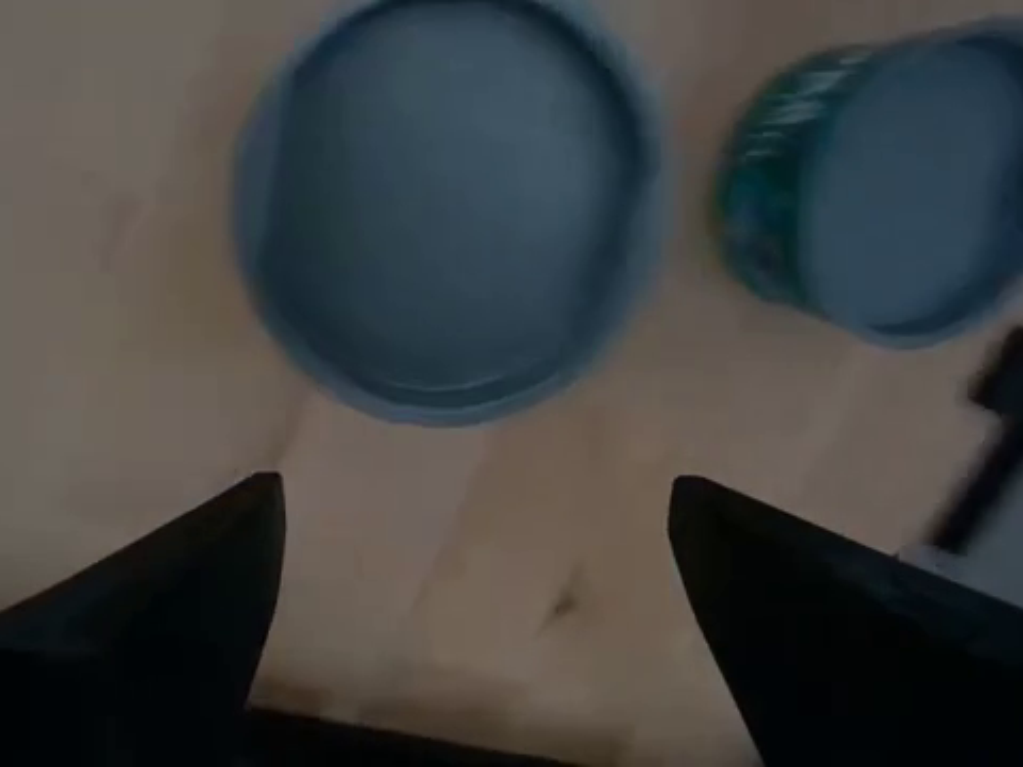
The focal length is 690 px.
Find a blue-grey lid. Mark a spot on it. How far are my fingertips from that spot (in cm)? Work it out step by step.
Where the fingertips would meet: pixel (490, 511), depth ≈ 11.0 cm
Blue-grey lid: pixel (448, 162), depth ≈ 9.9 cm
Forward = object depth - fingertip depth = 9.9 - 11.0 = -1.1 cm
Right of the fingertips ≈ -0.7 cm
Down from the fingertips ≈ -5.2 cm
Straight-line distance = sqrt(forward^2 + right^2 + down^2) = sqrt((-1.1)^2 + (-0.7)^2 + (-5.2)^2) = 5.4 cm
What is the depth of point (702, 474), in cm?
19.8
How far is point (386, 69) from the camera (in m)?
0.092
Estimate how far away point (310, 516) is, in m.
0.173
